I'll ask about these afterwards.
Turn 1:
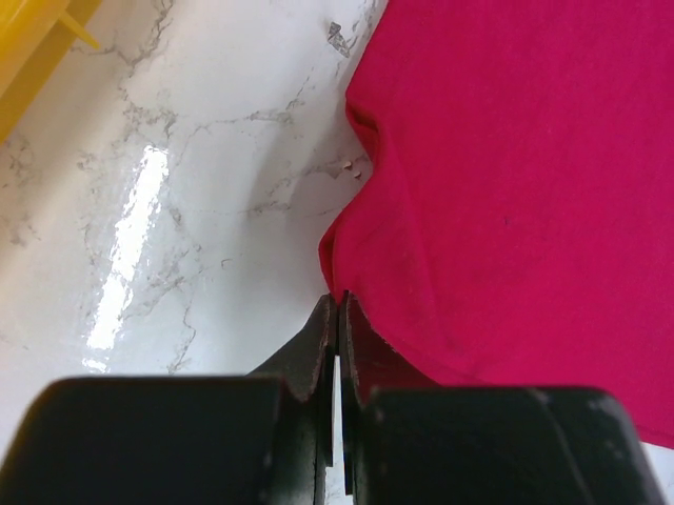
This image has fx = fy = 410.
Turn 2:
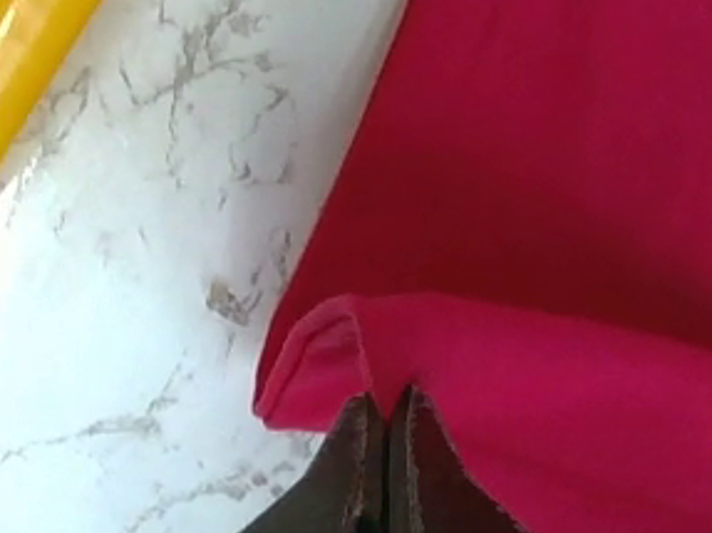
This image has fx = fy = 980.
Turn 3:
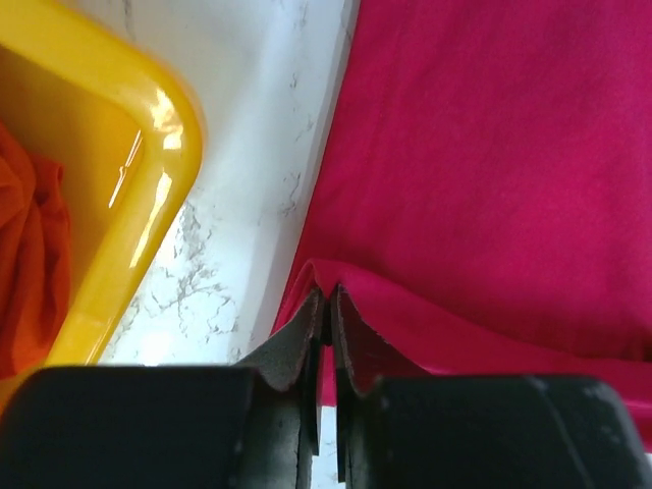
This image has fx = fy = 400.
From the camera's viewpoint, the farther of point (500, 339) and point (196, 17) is point (500, 339).
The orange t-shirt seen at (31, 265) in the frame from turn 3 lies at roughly five inches from the camera.
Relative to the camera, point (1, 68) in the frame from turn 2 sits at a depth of five inches.
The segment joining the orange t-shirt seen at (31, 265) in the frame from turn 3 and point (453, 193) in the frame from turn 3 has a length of six inches.
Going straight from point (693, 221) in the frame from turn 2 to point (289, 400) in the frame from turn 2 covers four inches.
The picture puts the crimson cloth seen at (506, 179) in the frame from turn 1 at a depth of seven inches.
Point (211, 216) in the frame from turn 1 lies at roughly six inches from the camera.
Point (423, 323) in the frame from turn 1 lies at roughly seven inches from the camera.
